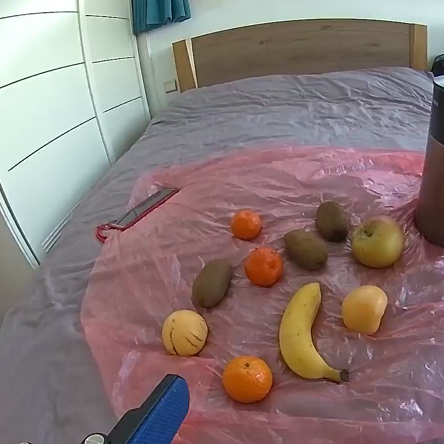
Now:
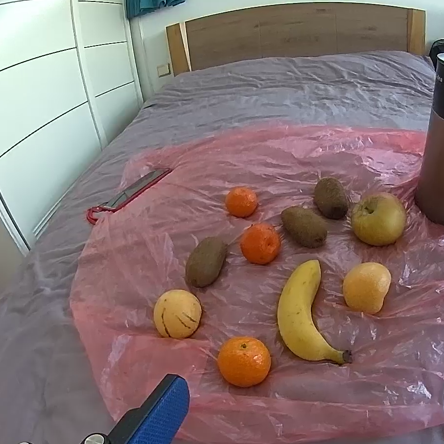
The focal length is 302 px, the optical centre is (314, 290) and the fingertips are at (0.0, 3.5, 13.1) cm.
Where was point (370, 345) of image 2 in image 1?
[366, 365]
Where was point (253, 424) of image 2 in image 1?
[256, 438]
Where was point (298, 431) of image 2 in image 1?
out of view
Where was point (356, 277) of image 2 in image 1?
[354, 300]
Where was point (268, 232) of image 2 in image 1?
[272, 256]
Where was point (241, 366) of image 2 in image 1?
[244, 383]
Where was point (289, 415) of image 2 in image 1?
[289, 430]
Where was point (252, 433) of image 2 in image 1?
out of view
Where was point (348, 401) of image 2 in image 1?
[345, 417]
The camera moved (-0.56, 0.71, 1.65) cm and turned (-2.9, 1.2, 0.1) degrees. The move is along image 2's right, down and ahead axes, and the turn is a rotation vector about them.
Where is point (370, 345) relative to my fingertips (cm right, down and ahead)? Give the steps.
Match in image 1: (366, 365)
Lens distortion: too large to triangulate
Depth: about 25.3 cm
Right of the camera = (x - centre x) * depth / focal length = (370 - 314) * 25.3 / 302 = 4.7 cm
Down from the camera = (y - centre y) * depth / focal length = (345 - 290) * 25.3 / 302 = 4.6 cm
Offset = (right, down, depth) - fingertips = (4.7, 4.6, 25.3) - (0.0, 3.5, 13.1) = (4.7, 1.1, 12.2) cm
Between the fingers? no
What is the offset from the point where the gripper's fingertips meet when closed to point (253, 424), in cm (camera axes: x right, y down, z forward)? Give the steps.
Match in image 1: (256, 438)
Lens distortion: too large to triangulate
Depth: about 20.4 cm
Right of the camera: about -4.5 cm
Down from the camera: about 9.9 cm
Offset = (right, down, depth) - fingertips = (-4.5, 9.9, 20.4) - (0.0, 3.5, 13.1) = (-4.5, 6.4, 7.3) cm
Between the fingers? no
